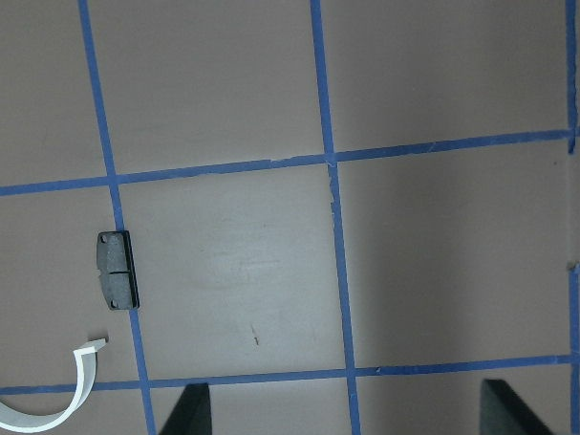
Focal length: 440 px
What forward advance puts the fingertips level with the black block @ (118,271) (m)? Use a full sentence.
The remaining forward travel before the fingers are even with the black block @ (118,271) is 0.327 meters.
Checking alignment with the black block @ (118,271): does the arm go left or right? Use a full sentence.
To grasp the black block @ (118,271), the jaws have to slide left.
